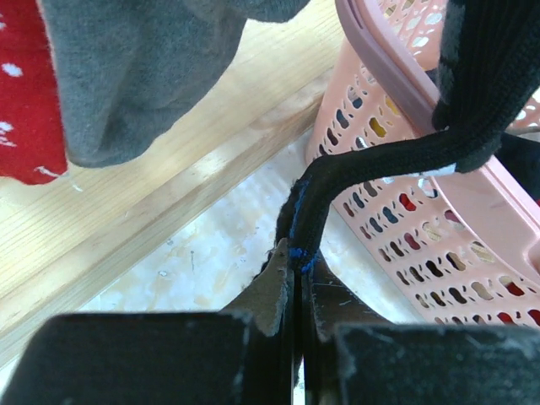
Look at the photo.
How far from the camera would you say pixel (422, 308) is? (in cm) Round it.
27 cm
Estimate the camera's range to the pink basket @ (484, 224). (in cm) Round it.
16 cm
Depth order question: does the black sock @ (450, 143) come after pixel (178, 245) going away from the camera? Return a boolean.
false
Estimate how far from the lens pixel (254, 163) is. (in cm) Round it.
29 cm
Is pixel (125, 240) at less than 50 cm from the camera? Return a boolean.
true
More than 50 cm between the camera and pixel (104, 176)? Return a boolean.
false
